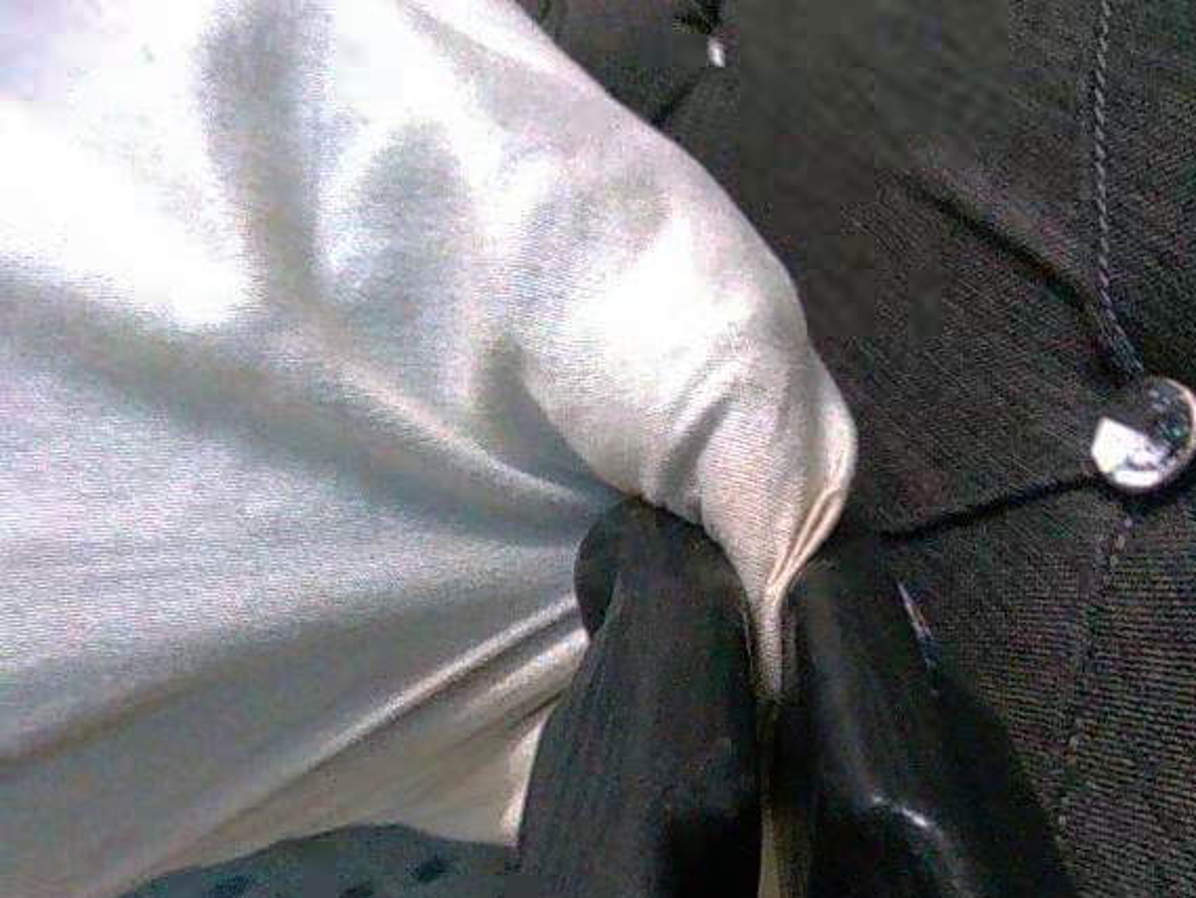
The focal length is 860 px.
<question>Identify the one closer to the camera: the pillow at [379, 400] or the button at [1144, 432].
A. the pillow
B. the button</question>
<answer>A.</answer>
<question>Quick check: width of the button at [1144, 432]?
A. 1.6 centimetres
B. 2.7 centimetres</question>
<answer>A.</answer>
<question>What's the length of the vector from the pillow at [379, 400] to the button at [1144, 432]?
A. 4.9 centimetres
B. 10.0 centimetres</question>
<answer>B.</answer>
